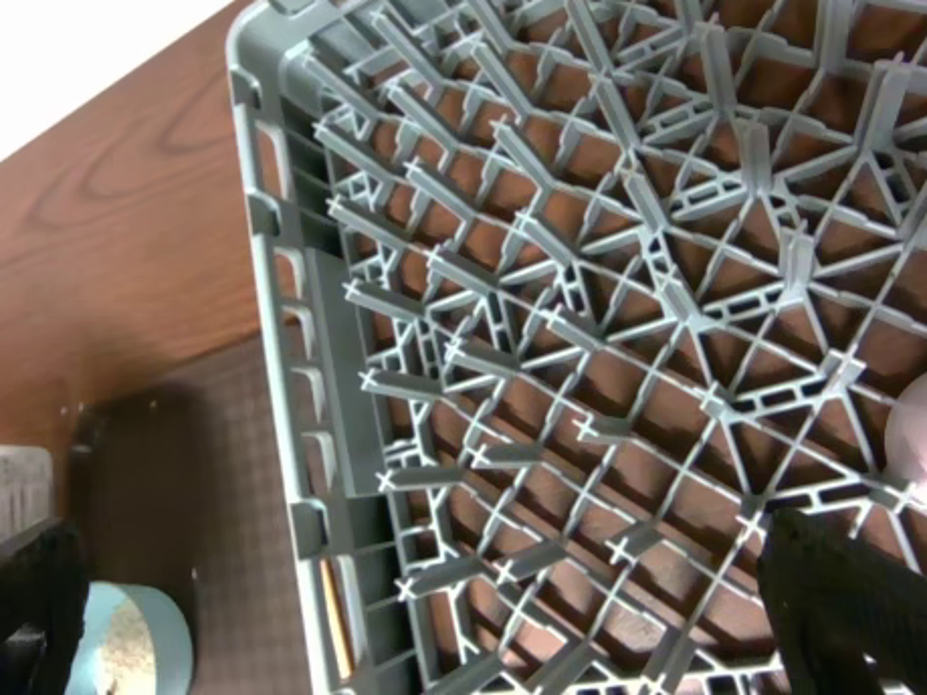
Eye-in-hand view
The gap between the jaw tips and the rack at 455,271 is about 32.1 cm.
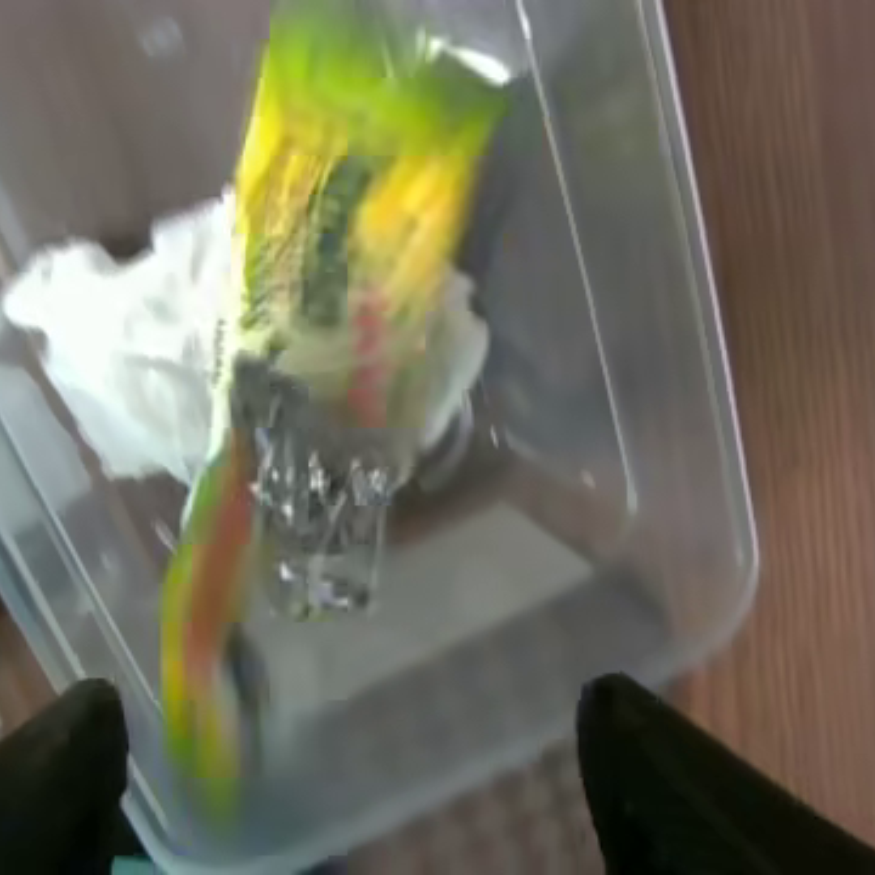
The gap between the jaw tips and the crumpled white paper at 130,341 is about 12.8 cm.
